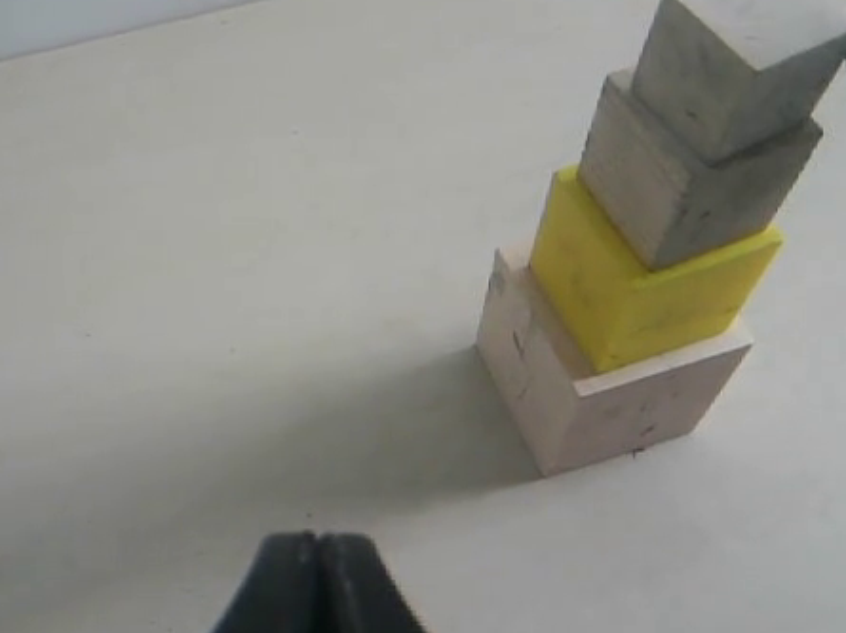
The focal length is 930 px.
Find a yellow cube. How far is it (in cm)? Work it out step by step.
Position in the image: (630, 312)
Opposite edges: (532, 252), (734, 315)
Apparent size = √((734 − 532)² + (315 − 252)²) = 212 px
Real size ≈ 8.1 cm
Distance = focal length × real size ÷ apparent size = 930 × 8.1 ÷ 212 = 35.5 cm
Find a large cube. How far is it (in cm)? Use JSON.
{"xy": [675, 206], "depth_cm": 30.1}
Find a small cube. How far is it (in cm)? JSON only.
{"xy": [744, 50], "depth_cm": 25.7}
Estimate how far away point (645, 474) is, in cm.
43.7
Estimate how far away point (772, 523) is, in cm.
42.3
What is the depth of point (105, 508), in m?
0.44
